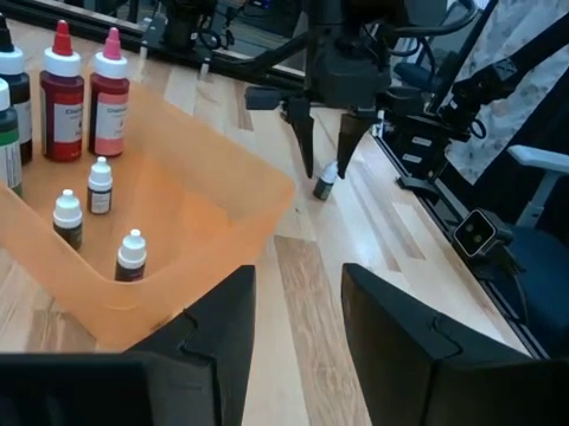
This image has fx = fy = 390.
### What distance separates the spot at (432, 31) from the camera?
About 33.6 cm

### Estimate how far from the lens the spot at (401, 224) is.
About 48.1 cm

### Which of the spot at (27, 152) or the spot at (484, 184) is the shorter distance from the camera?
The spot at (27, 152)

